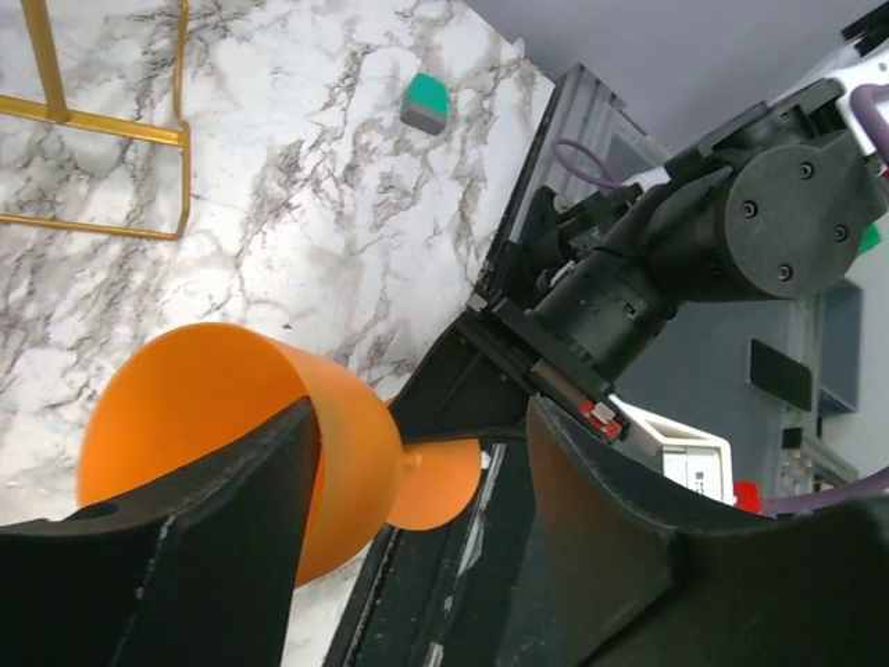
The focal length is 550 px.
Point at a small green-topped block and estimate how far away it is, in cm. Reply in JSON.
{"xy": [424, 104], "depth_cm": 53.5}
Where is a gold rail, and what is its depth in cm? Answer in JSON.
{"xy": [53, 111], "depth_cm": 33.3}
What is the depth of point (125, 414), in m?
0.163
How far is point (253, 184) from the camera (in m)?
0.448
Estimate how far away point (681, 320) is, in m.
0.703
